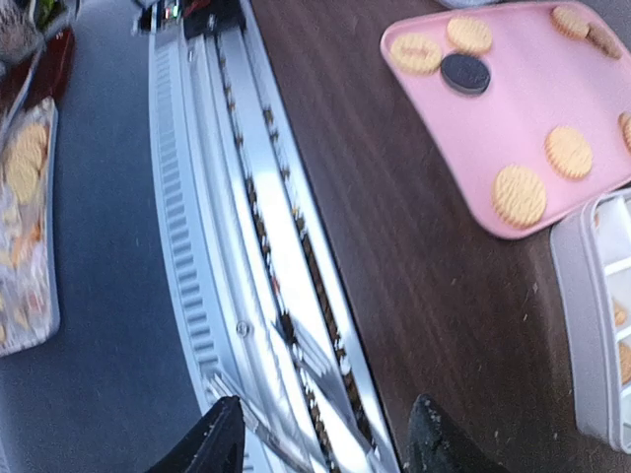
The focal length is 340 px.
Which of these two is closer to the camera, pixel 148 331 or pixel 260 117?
pixel 148 331

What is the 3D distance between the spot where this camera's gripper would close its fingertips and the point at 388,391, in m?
0.135

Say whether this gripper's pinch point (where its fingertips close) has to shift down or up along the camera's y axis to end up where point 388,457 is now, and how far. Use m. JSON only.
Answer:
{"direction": "down", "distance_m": 0.103}

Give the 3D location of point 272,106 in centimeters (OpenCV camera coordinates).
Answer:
(-4.1, -10.9, 27.3)

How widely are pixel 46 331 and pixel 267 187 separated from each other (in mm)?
250

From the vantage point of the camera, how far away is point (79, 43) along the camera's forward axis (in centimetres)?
34.8

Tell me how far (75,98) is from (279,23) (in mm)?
268

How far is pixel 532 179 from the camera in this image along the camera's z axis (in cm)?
21.7

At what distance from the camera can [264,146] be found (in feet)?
0.865

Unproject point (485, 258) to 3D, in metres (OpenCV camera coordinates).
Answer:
(0.119, 0.018, 0.221)

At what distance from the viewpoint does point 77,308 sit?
24.7 centimetres

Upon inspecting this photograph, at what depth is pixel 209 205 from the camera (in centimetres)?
25.4

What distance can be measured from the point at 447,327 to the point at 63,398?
347mm

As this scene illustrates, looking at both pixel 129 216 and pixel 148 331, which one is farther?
pixel 129 216

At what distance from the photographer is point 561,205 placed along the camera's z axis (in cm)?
21.8

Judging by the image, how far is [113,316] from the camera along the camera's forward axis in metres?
0.241

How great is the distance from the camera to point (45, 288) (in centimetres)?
24.1

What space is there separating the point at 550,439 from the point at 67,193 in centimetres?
49.3

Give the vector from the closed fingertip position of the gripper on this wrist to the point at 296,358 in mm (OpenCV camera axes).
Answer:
(-18, 31, 128)

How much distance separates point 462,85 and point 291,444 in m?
0.309

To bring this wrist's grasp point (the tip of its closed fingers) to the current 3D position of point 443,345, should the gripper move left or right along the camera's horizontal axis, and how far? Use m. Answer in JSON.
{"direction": "right", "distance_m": 0.082}

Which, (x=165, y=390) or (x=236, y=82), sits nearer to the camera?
(x=165, y=390)

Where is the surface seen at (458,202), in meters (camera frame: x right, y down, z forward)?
(0.103, -0.023, 0.233)

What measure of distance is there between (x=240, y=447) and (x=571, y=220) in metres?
0.236

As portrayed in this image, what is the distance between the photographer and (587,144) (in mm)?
218
